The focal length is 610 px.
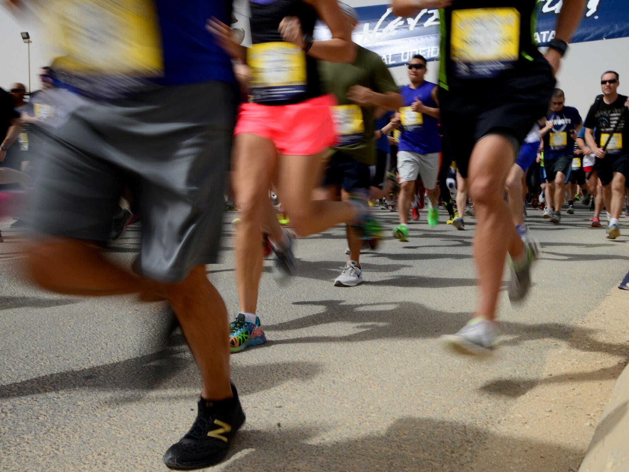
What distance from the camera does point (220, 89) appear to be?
1.69 m

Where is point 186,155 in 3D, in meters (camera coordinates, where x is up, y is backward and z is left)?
(0.21, -1.58, 0.33)

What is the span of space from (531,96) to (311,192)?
1.07 meters

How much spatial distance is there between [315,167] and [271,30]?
0.71m

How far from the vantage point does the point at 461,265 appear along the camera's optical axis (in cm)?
574

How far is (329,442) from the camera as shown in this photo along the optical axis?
1.93m

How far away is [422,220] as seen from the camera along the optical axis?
39.6ft

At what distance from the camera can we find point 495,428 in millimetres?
1996

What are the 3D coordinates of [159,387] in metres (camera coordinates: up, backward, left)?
(-0.60, -2.39, 0.61)

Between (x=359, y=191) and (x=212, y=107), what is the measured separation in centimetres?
254

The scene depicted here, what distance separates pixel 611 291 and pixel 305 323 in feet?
7.57

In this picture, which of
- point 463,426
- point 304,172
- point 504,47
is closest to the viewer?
point 463,426

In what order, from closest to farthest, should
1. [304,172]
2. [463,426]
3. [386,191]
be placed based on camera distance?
[463,426] → [304,172] → [386,191]

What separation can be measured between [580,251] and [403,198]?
2089mm

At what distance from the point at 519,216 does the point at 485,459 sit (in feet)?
10.5

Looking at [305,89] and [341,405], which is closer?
[341,405]

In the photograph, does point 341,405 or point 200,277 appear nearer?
point 200,277

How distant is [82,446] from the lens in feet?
6.18

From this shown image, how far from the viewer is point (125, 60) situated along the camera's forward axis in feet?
5.09

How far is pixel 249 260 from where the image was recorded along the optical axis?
298 centimetres

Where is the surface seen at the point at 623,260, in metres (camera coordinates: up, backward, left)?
(-0.24, -5.99, -3.06)

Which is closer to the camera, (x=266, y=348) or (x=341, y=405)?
(x=341, y=405)

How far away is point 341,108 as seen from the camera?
4405 mm
